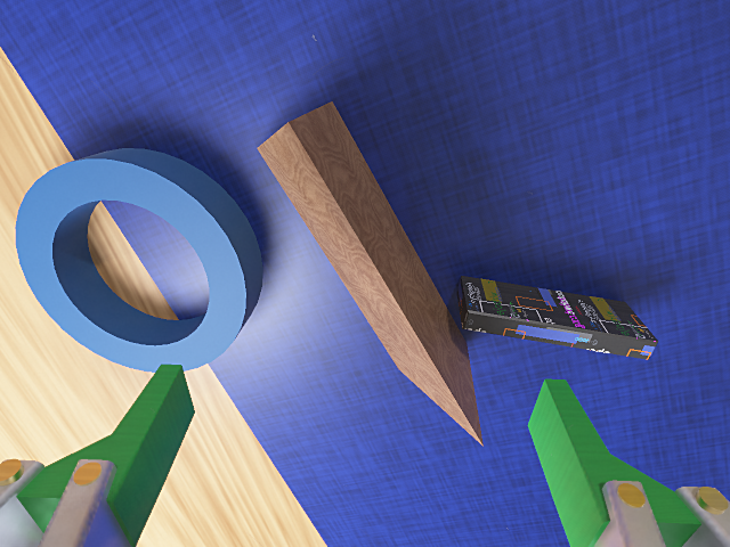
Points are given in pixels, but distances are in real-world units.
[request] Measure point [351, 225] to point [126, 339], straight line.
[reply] 0.155 metres
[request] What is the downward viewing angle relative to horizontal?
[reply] 63°
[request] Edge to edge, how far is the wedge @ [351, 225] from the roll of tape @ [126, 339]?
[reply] 0.024 metres
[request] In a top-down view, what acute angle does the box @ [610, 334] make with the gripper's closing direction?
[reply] 5°
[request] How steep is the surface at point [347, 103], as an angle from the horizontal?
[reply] 0°
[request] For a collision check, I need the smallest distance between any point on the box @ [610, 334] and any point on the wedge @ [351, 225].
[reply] 0.008 metres
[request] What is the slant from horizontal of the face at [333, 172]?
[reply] 90°
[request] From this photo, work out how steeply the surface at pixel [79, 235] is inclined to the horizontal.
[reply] 90°
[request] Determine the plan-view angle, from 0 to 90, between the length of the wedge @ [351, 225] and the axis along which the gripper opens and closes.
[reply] 58°
